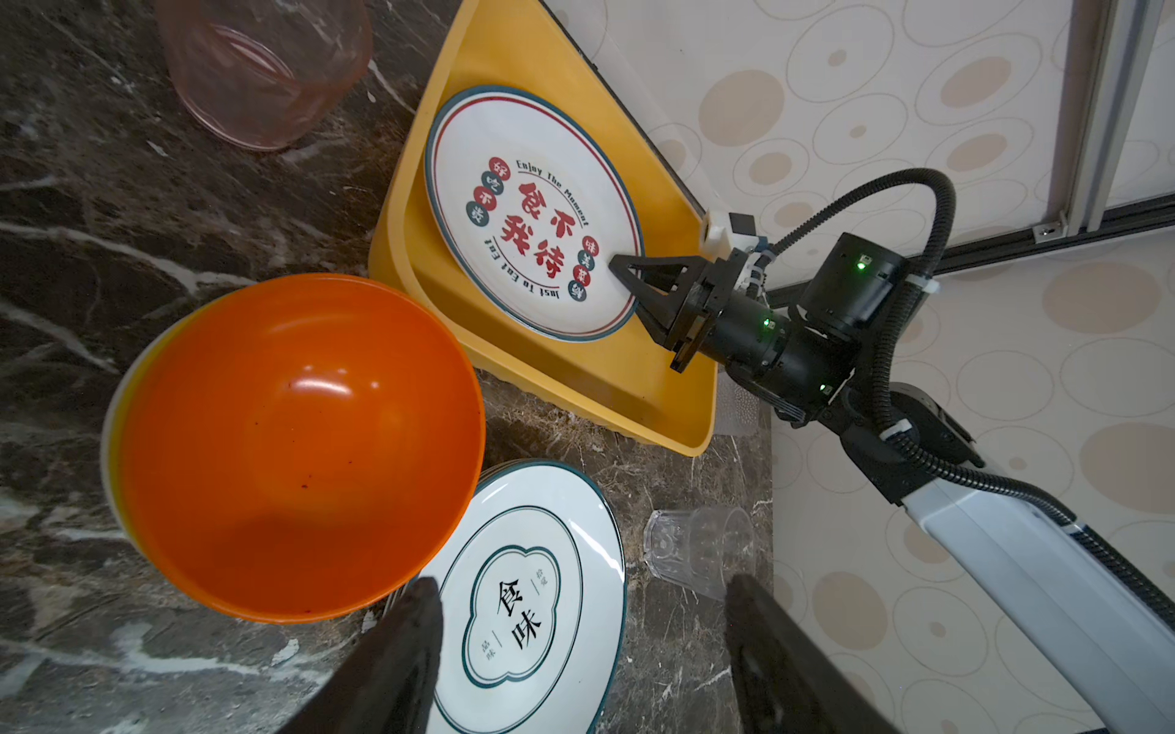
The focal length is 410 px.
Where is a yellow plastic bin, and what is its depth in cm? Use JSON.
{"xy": [609, 378], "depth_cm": 41.6}
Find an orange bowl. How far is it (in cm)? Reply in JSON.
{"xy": [295, 426], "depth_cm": 17.9}
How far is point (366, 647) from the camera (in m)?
0.07
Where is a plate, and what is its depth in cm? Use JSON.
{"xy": [532, 205], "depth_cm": 32.8}
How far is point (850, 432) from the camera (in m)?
0.29
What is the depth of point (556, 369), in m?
0.36
